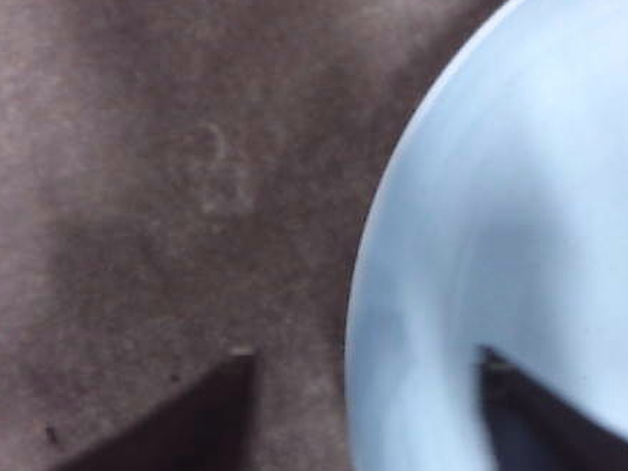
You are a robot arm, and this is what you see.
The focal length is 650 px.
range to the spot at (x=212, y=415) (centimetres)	10
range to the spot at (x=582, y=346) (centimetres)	15
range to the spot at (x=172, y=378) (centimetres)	16
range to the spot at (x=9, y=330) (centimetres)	16
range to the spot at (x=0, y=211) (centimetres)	16
